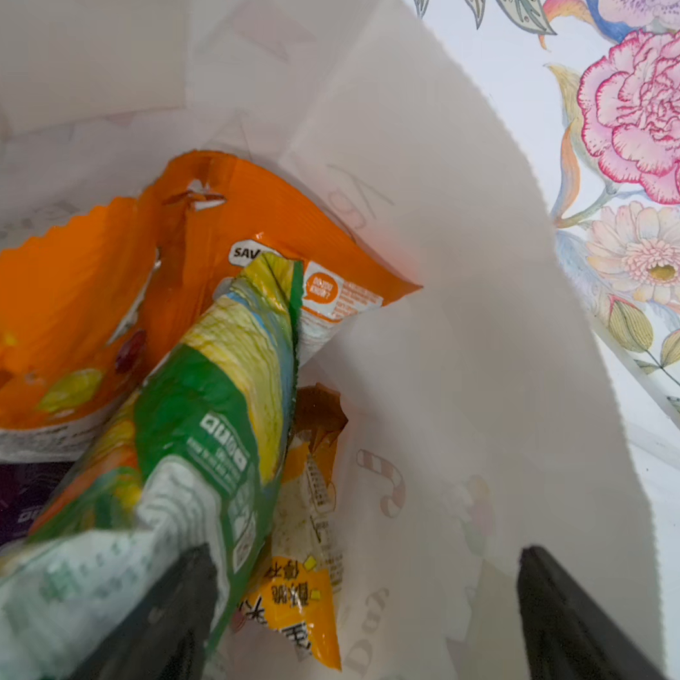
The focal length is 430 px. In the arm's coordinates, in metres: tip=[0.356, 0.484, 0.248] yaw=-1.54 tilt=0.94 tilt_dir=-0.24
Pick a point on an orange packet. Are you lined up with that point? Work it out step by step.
Orange packet: at (74, 320)
Where the gripper would land, going straight down: (249, 553)
Gap right in the picture ≈ -0.075 m
Gap up in the picture ≈ 0.056 m
Picture right, in the arm's axes = (cos(yaw), sin(yaw)) = (cos(-1.54), sin(-1.54)) = (0.031, -1.000)
Picture up, in the arm's axes = (-sin(yaw), cos(yaw)) = (1.000, 0.031)
Move = gap right × picture right + gap up × picture up = -0.075 × (0.031, -1.000) + 0.056 × (1.000, 0.031) = (0.054, 0.077) m
New position = tip + move = (0.356, 0.484) + (0.054, 0.077) = (0.410, 0.561) m
Distance to move = √(0.054² + 0.077²) = 0.094 m
Lined up (within 0.02 m)? 0.094 ≥ 0.02, so no
